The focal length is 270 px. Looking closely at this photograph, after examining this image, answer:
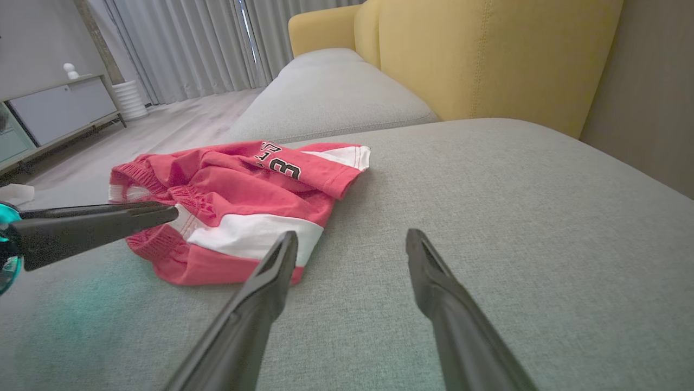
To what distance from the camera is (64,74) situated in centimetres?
225.7

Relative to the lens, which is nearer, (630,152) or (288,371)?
(288,371)

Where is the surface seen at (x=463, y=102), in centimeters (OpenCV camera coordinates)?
(26.1, -25.7, 59.5)

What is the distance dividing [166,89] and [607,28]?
4170mm

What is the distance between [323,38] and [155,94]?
2.407m

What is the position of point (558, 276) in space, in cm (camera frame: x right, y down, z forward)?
(14.6, 4.1, 18.0)

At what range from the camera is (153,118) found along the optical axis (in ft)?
8.812

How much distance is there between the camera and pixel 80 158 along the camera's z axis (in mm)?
1902

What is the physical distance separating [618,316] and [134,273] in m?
0.352

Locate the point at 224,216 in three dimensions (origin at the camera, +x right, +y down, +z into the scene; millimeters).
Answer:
(-95, -1, 206)

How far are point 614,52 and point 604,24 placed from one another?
7.5 cm

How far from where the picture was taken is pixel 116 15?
284.3 centimetres

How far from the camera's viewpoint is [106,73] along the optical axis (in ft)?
8.565

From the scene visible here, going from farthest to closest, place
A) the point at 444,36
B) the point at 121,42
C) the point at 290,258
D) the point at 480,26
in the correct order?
the point at 121,42
the point at 444,36
the point at 480,26
the point at 290,258

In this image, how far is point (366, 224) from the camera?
24.0 cm

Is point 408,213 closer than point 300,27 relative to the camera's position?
Yes

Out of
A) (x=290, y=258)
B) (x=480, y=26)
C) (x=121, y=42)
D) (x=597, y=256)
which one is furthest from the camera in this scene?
(x=121, y=42)

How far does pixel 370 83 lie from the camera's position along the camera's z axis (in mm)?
845

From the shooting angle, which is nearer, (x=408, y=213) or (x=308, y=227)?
(x=308, y=227)

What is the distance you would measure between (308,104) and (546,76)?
1.758 feet

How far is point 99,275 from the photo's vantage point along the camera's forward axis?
22.5cm

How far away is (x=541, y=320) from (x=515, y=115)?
55.7 cm

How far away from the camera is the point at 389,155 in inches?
13.72
